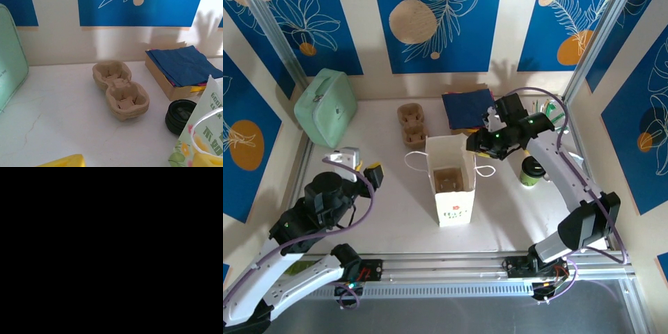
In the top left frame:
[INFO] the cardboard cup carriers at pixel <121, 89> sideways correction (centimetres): 4.1 to the left
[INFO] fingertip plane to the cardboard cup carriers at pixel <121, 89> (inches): 15.3
